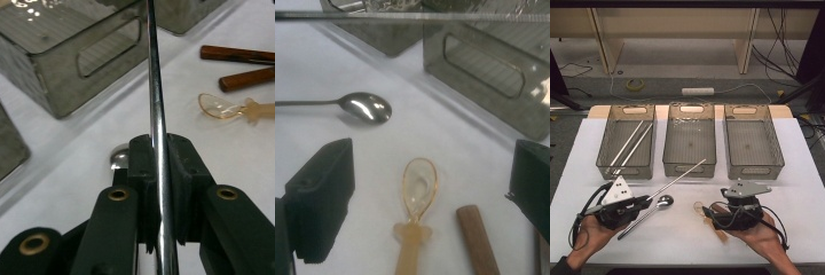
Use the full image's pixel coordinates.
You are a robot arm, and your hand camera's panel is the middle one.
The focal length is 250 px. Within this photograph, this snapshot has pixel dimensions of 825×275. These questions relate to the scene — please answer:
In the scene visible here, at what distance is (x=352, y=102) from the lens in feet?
0.802

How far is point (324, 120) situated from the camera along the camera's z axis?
248mm

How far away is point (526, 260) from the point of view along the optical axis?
167 millimetres

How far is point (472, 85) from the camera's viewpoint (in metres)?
0.238

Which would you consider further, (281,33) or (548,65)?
(281,33)

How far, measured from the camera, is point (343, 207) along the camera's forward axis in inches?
3.40

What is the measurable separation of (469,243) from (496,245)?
22 mm

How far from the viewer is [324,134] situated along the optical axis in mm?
237

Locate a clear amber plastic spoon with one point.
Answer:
(416, 189)

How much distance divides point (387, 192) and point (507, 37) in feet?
0.827

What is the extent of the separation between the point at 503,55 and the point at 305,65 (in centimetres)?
23.0

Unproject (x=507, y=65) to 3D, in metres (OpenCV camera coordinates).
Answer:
(0.074, -0.056, 0.194)

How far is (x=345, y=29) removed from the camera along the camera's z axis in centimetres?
33.9

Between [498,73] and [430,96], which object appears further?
[430,96]

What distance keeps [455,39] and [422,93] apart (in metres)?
0.067

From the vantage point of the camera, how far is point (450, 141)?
0.227 meters

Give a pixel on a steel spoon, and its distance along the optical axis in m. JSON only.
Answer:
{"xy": [362, 107], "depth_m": 0.246}

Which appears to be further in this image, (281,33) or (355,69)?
(281,33)

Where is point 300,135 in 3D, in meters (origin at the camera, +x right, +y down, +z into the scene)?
(-0.107, -0.002, 0.237)
